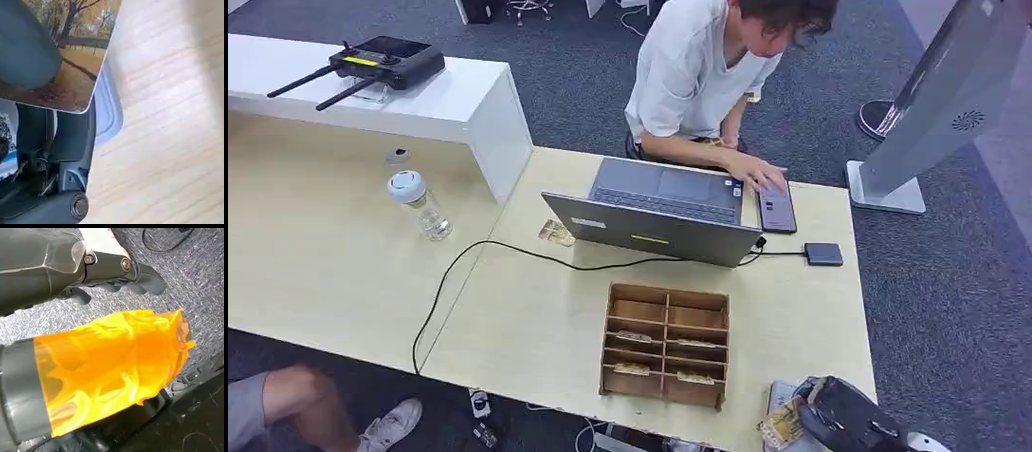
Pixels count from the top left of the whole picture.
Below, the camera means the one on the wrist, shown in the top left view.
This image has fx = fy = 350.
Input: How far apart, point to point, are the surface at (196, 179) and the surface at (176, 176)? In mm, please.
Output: 14 mm
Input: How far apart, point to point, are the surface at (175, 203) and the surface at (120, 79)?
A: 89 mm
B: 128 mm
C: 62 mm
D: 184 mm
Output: A
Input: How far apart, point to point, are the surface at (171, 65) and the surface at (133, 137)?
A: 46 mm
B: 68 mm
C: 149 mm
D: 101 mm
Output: A
